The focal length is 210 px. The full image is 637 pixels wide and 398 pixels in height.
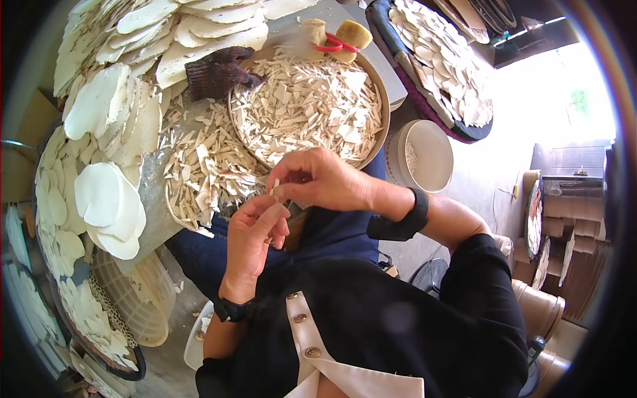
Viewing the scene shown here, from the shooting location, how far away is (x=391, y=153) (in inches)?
28.90

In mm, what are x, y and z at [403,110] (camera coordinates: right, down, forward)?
(509, -439, 918)

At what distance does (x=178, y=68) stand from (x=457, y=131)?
91.8 cm

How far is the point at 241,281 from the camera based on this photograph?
0.250 m

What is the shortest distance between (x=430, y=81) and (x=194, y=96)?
76.6 cm

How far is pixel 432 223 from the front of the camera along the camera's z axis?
0.772ft

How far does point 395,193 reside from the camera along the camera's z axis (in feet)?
0.746

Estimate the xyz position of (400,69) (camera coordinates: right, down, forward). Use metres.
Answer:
(0.346, -0.460, 0.592)

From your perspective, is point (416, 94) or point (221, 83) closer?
point (221, 83)

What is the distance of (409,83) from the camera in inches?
23.51

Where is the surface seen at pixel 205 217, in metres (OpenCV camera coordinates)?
(-0.174, 0.039, 0.324)

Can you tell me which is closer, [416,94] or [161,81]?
[161,81]

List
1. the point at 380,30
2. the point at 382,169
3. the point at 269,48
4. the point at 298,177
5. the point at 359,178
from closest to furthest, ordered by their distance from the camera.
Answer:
the point at 359,178 < the point at 298,177 < the point at 269,48 < the point at 382,169 < the point at 380,30

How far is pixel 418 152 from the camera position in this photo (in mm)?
883

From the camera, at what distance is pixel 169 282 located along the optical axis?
2.616 feet

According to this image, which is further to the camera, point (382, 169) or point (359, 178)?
point (382, 169)

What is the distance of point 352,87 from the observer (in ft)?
1.147

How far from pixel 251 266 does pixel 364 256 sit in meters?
0.248

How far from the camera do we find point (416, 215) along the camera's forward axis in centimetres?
23.0

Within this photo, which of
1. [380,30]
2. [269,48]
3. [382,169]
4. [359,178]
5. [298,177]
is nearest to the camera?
[359,178]

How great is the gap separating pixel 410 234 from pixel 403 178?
48.5cm

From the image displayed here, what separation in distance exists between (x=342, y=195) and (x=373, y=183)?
0.134ft

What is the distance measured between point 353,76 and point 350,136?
0.129 meters
